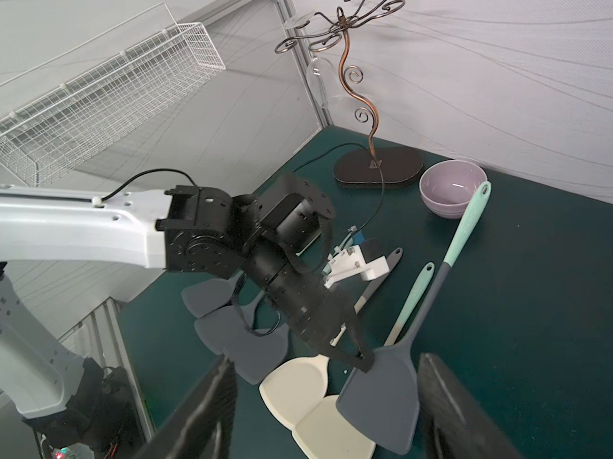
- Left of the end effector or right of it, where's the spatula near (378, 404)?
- Right
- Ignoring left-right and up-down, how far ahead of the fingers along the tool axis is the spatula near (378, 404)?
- 16.7 cm
